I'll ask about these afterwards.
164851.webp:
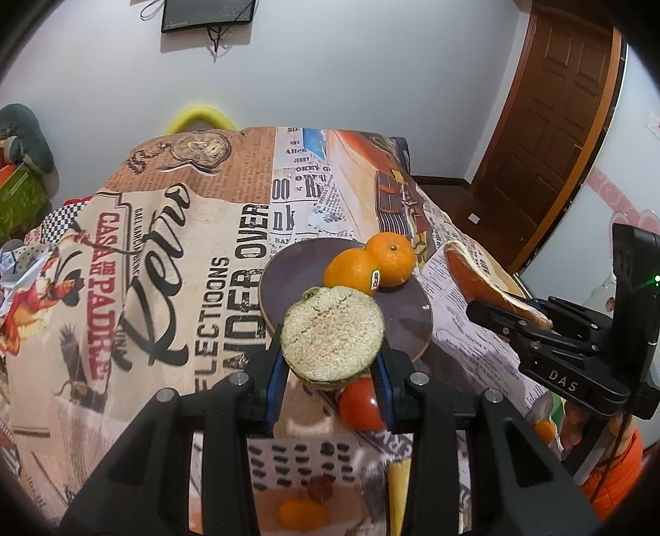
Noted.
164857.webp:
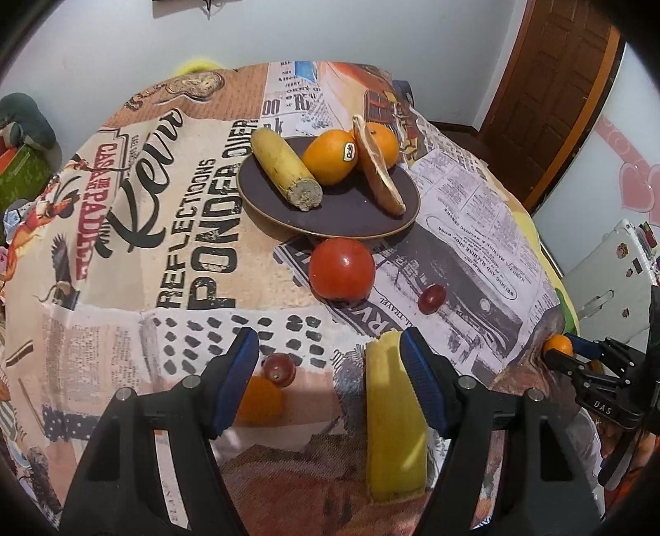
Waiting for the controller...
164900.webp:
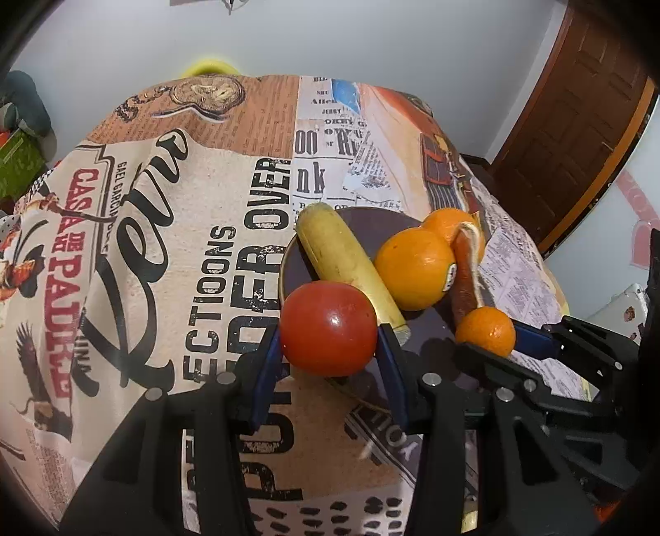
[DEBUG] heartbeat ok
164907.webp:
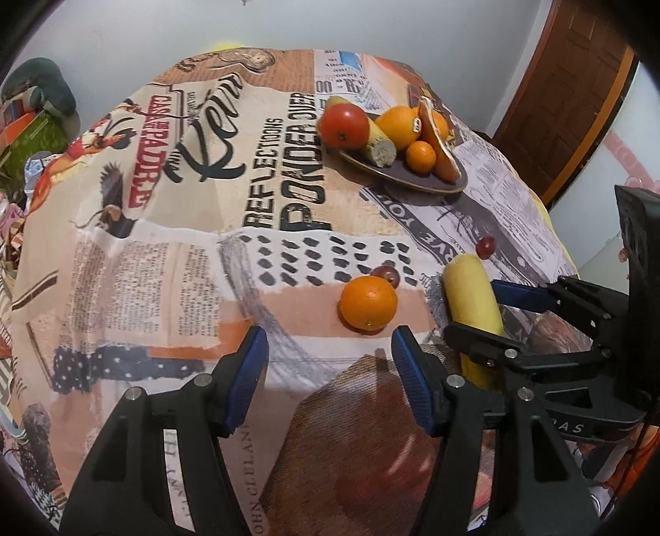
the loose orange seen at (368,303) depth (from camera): 13.7 cm
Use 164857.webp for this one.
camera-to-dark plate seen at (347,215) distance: 24.0 cm
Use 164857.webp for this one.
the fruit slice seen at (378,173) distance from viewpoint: 22.3 cm
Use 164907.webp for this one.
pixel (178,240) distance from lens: 16.3 cm
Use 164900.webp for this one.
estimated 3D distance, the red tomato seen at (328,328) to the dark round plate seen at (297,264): 8.6 cm
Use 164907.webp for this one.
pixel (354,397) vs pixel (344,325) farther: pixel (344,325)
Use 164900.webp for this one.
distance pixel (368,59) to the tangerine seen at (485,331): 132.8 cm
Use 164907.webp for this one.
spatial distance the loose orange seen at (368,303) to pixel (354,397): 5.2 cm
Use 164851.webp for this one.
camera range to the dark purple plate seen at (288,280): 27.5 cm
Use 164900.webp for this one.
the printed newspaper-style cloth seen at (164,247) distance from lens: 18.2 cm
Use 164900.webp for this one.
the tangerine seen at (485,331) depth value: 11.2 cm
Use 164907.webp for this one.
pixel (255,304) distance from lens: 14.6 cm
